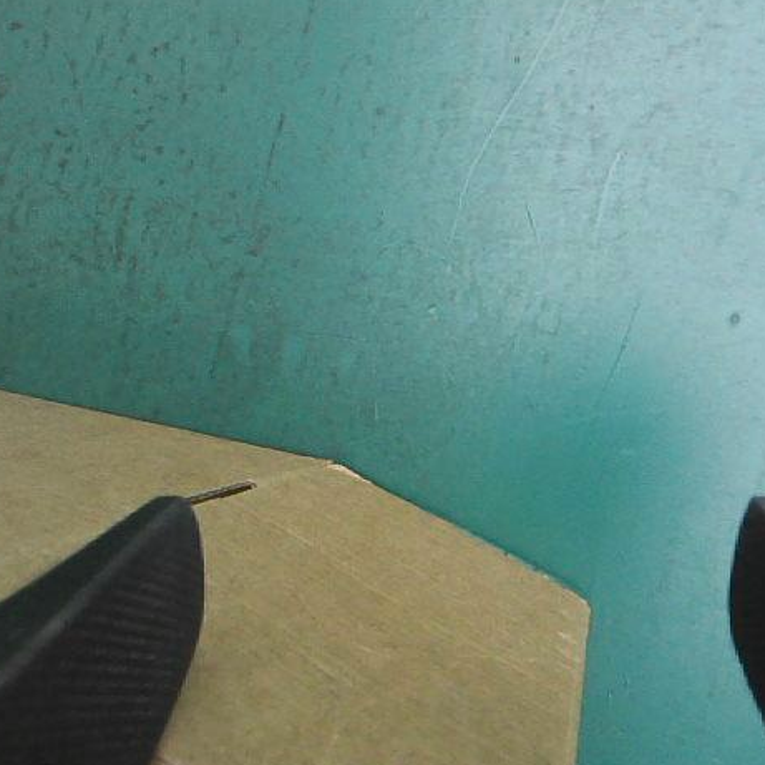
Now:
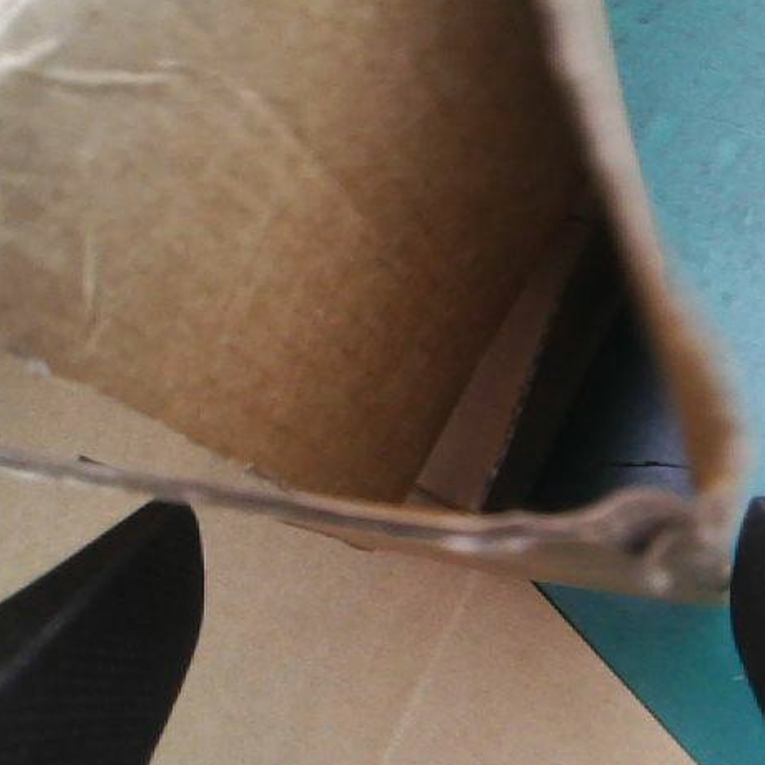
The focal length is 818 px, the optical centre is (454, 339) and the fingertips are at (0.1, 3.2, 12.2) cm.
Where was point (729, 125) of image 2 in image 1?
[343, 338]
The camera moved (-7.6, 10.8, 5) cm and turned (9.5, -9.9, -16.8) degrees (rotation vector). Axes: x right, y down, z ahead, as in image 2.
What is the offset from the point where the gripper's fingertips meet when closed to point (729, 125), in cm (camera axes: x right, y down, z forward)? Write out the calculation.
Same point in image 1: (343, 338)
Lens distortion: small
Corrected for the turn = (343, 338) rotated by (-9.5, 9.9, 16.8) degrees = (468, 461)
Parallax in y = 461 - 125 = 336 px
Pixels from centre = 461 - 339 = 122 px
Depth = (focal length * move down - pixels from centre * move ahead) / parallax = (818 * 10.8 - 122 * 5) / 336 = (8834.4 - 610) / 336 = 8224.4 / 336 = 24.5 cm
Right of the camera = (x - centre x) * depth / focal length = (729 - 454) * 24.5 / 818 = 8.2 cm
Down from the camera = (y - centre y) * depth / focal length = (125 - 339) * 24.5 / 818 = -6.4 cm
From the fingertips = (right, down, depth) - fingertips = (8.2, -6.4, 24.5) - (0.1, 3.2, 12.2) = (8.1, -9.6, 12.3) cm
Between the fingers? no
